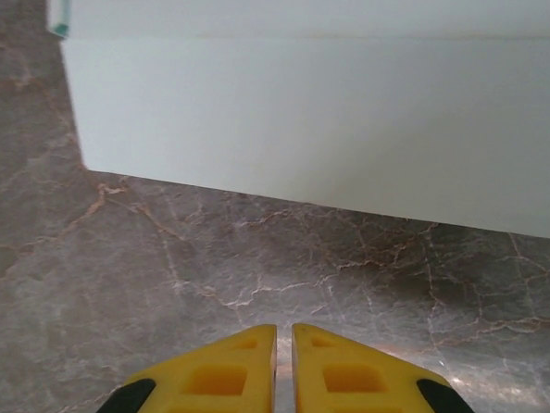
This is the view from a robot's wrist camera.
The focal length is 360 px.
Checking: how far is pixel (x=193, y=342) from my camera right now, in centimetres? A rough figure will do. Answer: 15 cm.
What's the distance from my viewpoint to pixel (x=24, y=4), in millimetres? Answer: 164 mm.
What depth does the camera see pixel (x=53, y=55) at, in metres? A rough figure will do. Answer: 0.16 m.
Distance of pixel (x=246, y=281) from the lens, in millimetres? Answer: 138 mm.
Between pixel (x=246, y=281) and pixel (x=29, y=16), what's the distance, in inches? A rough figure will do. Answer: 6 in.
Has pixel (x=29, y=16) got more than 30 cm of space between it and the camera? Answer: Nope.
